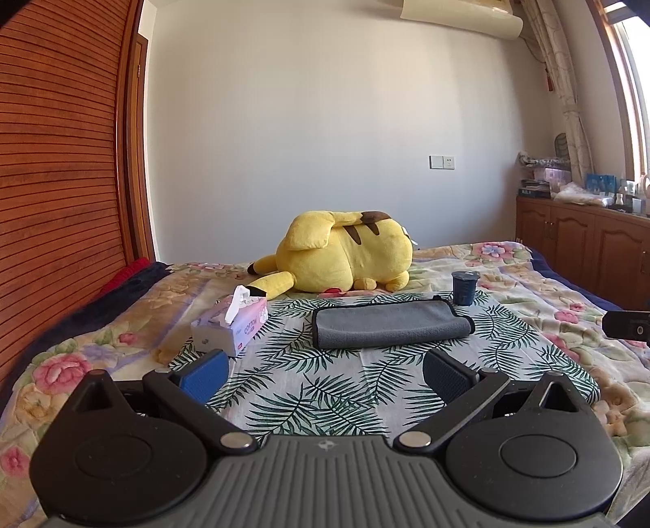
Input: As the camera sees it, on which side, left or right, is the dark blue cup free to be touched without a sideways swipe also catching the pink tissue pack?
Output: right
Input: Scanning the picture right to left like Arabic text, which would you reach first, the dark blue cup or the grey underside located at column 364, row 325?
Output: the dark blue cup
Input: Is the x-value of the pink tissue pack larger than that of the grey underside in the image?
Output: no
